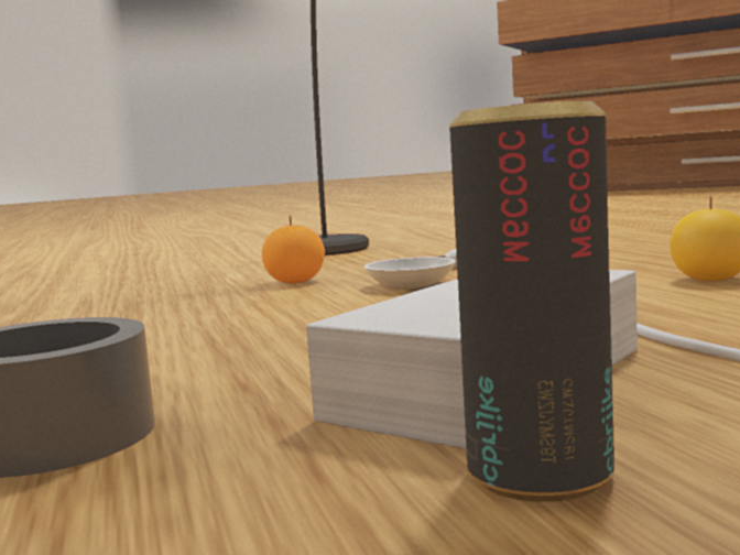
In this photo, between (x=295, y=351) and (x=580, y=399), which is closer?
(x=580, y=399)

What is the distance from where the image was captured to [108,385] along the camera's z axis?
14.06 inches

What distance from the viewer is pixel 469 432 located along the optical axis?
29.6cm

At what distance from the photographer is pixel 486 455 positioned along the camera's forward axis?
28.7cm

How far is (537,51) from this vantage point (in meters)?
2.008

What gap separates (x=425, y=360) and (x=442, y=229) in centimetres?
97.6

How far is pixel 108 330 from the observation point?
1.349 ft

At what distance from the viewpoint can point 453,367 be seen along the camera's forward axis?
334 mm

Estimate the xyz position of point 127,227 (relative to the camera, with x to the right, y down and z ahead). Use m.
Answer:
(-0.554, -0.114, 1.883)

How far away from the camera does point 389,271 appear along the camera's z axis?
2.390 feet

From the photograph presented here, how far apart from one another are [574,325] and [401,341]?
9.5 cm

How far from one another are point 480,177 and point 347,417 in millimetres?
148

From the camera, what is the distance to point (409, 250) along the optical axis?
1052 mm

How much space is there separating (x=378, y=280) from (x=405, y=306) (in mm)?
340

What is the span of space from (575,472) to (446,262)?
1.659 feet

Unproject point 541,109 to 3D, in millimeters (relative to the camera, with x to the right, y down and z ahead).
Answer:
(54, -53, 262)

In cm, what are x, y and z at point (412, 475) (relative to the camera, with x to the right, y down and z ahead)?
(1.6, 7.5, 31.4)

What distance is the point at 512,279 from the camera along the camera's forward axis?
0.270 metres

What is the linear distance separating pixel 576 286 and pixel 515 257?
0.022 metres
